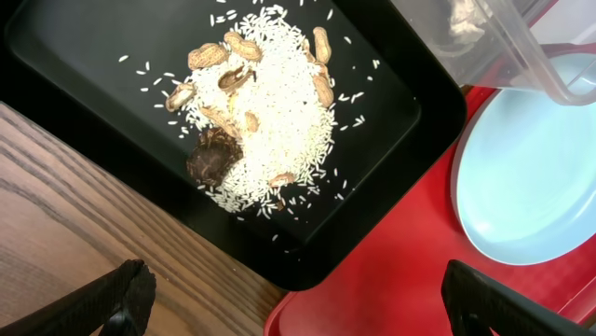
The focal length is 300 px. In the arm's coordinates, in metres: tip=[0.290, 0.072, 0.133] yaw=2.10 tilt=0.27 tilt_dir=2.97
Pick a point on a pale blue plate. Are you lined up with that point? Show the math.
Pale blue plate: at (541, 177)
Going straight down, the gripper lands at: (265, 168)
Offset right in the image ≈ 0.255 m
Offset up in the image ≈ -0.019 m
Image right, in the arm's axes = (cos(yaw), sin(yaw)) = (cos(2.10), sin(2.10)) = (-0.505, 0.863)
Image up, in the arm's axes = (-sin(yaw), cos(yaw)) = (-0.863, -0.505)
Move = offset right × image right + offset up × image up = 0.255 × (-0.505, 0.863) + (-0.019) × (-0.863, -0.505) = (-0.112, 0.230) m
Target = tip + move = (0.290, 0.072) + (-0.112, 0.230) = (0.178, 0.302) m
Distance to move = √((-0.112)² + 0.230²) = 0.256 m
Lined up (within 0.02 m)? 0.256 ≥ 0.02, so no
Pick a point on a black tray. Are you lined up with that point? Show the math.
Black tray: at (85, 56)
Going straight down, the gripper lands at: (265, 168)
Offset right in the image ≈ -0.113 m
Offset up in the image ≈ 0.078 m
Image right, in the arm's axes = (cos(yaw), sin(yaw)) = (cos(2.10), sin(2.10)) = (-0.505, 0.863)
Image up, in the arm's axes = (-sin(yaw), cos(yaw)) = (-0.863, -0.505)
Move = offset right × image right + offset up × image up = -0.113 × (-0.505, 0.863) + 0.078 × (-0.863, -0.505) = (-0.010, -0.137) m
Target = tip + move = (0.290, 0.072) + (-0.010, -0.137) = (0.280, -0.065) m
Distance to move = √((-0.010)² + (-0.137)²) = 0.137 m
Lined up (within 0.02 m)? 0.137 ≥ 0.02, so no
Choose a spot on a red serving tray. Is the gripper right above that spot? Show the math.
Red serving tray: at (400, 281)
Going straight down, the gripper lands at: (265, 168)
Offset right in the image ≈ 0.126 m
Offset up in the image ≈ -0.118 m
Image right, in the arm's axes = (cos(yaw), sin(yaw)) = (cos(2.10), sin(2.10)) = (-0.505, 0.863)
Image up, in the arm's axes = (-sin(yaw), cos(yaw)) = (-0.863, -0.505)
Move = offset right × image right + offset up × image up = 0.126 × (-0.505, 0.863) + (-0.118) × (-0.863, -0.505) = (0.038, 0.168) m
Target = tip + move = (0.290, 0.072) + (0.038, 0.168) = (0.328, 0.240) m
Distance to move = √(0.038² + 0.168²) = 0.172 m
Lined up (within 0.02 m)? 0.172 ≥ 0.02, so no
